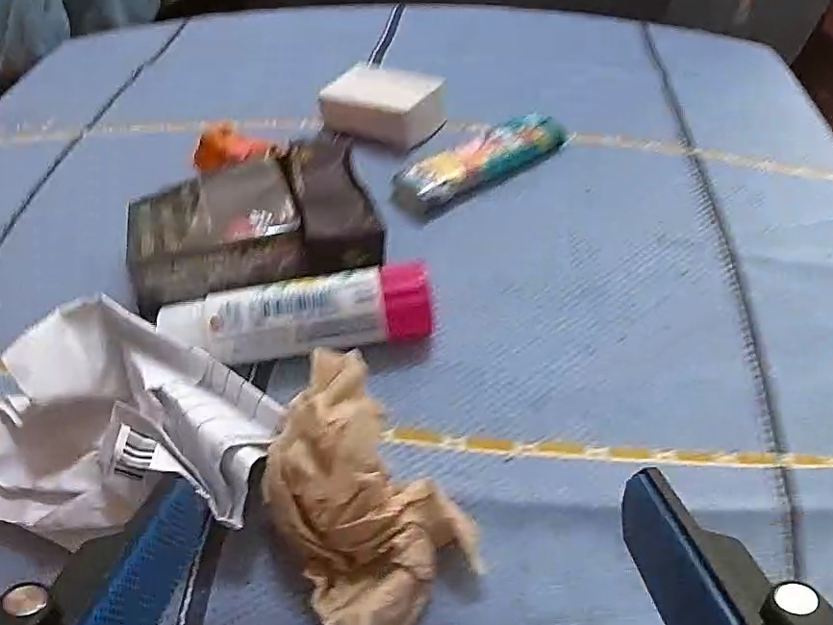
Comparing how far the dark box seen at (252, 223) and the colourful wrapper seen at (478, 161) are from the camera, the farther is the colourful wrapper.
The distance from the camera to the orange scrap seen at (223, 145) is 9 in.
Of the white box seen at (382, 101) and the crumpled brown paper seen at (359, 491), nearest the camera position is the crumpled brown paper.
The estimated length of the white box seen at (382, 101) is 2 in.
